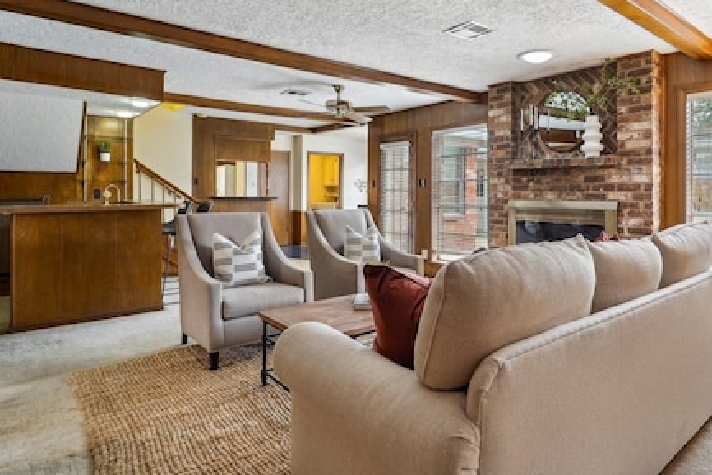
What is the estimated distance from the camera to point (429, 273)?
20.8 ft

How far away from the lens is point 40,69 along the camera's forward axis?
439 cm

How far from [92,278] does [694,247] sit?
4542 mm

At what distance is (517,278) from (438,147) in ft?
17.4

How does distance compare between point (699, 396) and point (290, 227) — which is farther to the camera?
point (290, 227)

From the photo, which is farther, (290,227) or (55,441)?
(290,227)

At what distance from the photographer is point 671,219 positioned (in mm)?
3731

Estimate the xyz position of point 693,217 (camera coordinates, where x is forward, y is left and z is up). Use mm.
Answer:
(3651, -2791, 155)

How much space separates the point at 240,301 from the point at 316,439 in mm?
1769

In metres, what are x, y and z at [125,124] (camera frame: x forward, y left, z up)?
(7.34, 3.24, 1.66)

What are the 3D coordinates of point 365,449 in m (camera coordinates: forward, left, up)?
(1.42, -0.04, -0.59)

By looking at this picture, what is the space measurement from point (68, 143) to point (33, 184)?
71 cm

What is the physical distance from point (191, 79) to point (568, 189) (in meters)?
4.13

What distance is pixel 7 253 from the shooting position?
5.91 metres

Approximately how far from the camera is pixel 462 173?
6048mm

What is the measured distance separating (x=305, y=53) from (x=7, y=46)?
2361mm

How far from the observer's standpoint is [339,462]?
157cm

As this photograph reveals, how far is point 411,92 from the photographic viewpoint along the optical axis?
216 inches

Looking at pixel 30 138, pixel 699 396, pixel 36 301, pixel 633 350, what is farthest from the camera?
pixel 30 138

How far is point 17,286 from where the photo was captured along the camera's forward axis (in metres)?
4.26

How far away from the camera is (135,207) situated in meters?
4.61

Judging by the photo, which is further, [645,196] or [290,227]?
[290,227]

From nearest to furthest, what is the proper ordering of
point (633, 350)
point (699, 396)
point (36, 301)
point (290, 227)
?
point (633, 350) → point (699, 396) → point (36, 301) → point (290, 227)
